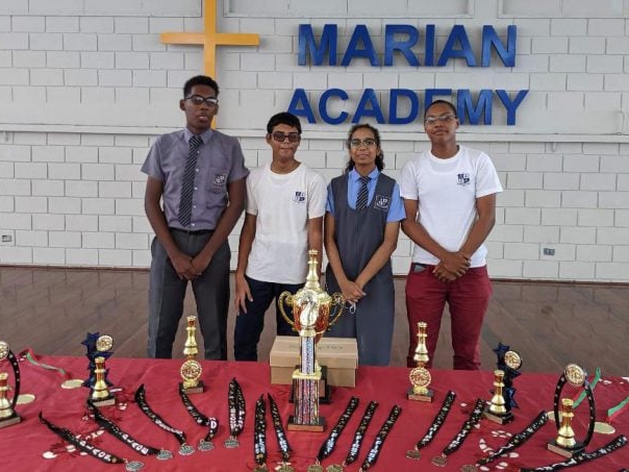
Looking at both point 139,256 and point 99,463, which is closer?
point 99,463

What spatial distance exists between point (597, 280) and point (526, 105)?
1.86m

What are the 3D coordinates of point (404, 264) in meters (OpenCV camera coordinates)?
(0.90, 0.28, 5.97)

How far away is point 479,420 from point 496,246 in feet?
15.5

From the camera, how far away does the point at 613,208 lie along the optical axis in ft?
19.0

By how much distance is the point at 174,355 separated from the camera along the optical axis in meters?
3.37

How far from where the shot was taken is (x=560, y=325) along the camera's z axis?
4291 millimetres

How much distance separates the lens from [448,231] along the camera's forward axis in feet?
8.11

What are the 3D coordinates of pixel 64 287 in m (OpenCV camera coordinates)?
(-2.21, 0.45, 5.24)

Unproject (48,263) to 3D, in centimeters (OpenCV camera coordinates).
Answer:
(-276, 28, 615)

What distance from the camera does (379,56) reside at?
5.72 m

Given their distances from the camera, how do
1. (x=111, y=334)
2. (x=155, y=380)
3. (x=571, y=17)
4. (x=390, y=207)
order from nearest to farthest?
(x=155, y=380), (x=390, y=207), (x=111, y=334), (x=571, y=17)

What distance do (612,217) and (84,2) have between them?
5571 millimetres

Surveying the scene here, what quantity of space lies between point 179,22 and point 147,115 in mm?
954

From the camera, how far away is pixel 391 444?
126 centimetres

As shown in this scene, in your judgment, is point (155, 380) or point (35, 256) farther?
point (35, 256)

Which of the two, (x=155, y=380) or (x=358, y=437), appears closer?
(x=358, y=437)

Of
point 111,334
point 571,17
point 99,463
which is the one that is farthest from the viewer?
point 571,17

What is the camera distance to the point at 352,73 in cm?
573

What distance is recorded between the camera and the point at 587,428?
136 centimetres

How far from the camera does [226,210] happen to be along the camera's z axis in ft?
8.72

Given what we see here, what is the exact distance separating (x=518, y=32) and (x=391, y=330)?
14.0 feet

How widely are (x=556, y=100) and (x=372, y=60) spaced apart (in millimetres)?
1798
